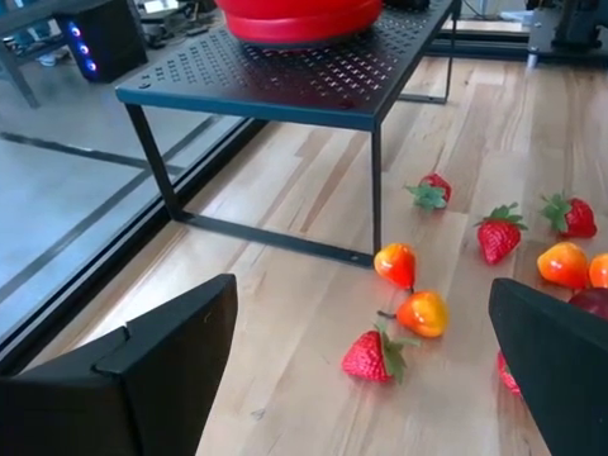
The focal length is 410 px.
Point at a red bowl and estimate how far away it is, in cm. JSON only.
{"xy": [270, 23], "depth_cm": 32.2}
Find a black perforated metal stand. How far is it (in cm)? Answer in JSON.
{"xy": [332, 86], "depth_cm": 28.8}
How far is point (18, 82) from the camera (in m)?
2.735
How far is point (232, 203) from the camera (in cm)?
42.2
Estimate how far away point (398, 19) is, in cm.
38.3
